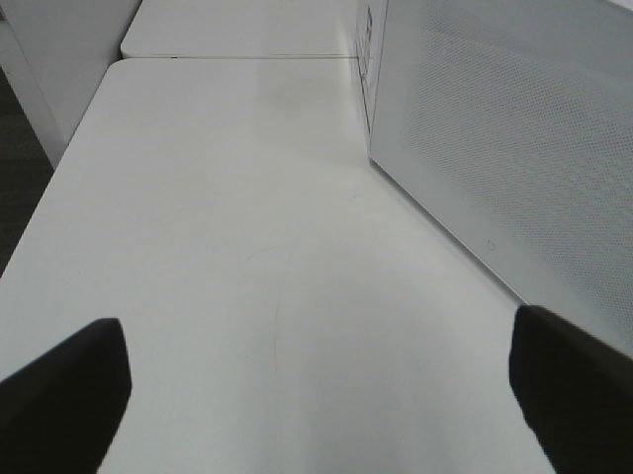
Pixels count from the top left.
> What's the z-distance of the point at (236, 423) from the camera? A rough figure will do.
about 36 cm
> whether the point at (514, 196) is farther from the viewer than the point at (97, 283)
Reply YES or NO.
NO
> Please compare the point at (235, 233) and the point at (542, 128) and say which is nearer to the camera.
the point at (542, 128)
> What's the range from the camera to the point at (515, 206)? A rough figure will do.
about 39 cm
> camera to the point at (446, 136) distance pls
A rough figure will do.
about 43 cm
> How much distance lies between the point at (97, 283) and the point at (515, 206), point to point? A rough figure will do.
about 37 cm
> Please compute the straight-line distance between the point at (235, 233) and the point at (542, 128). A rough figure will do.
about 29 cm
